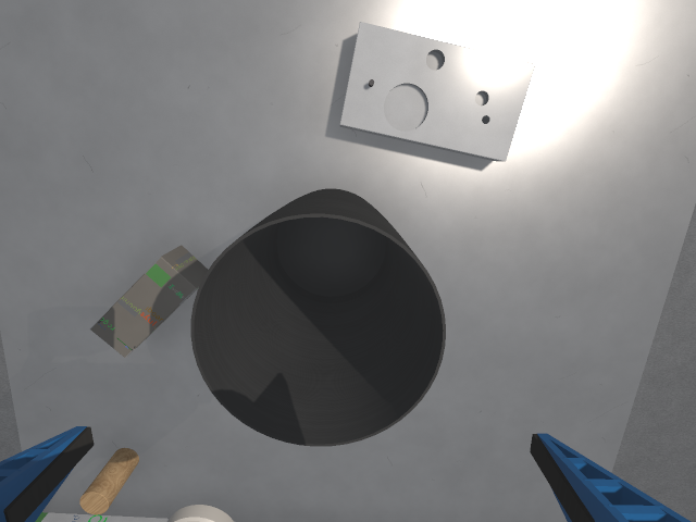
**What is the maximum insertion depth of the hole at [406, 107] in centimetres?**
0.5cm

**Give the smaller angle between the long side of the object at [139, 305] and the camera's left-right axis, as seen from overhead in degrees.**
43°

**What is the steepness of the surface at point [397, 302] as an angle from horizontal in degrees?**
88°

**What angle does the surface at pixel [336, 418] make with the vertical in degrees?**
0°

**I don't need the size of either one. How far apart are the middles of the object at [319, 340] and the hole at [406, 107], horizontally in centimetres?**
14.4cm

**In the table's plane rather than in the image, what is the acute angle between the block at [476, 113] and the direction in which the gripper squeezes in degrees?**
12°

